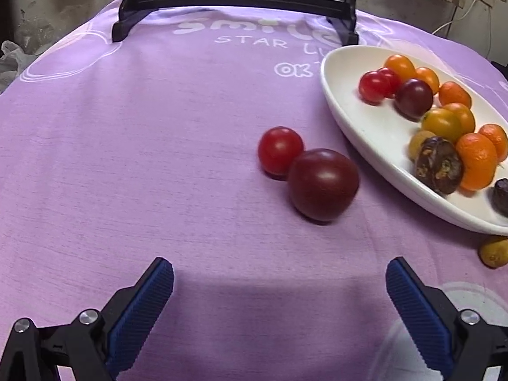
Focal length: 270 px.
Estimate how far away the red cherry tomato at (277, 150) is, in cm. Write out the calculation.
Actual size ~ 3.1 cm
Endpoints: (264, 169), (292, 130)
Apparent size = sqrt((292 - 264)**2 + (169 - 130)**2) = 48 px
Distance from the camera = focal length * actual size / apparent size = 270 * 3.1 / 48 = 17.4 cm
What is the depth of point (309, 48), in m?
0.30
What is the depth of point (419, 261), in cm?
15.0
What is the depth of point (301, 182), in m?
0.14
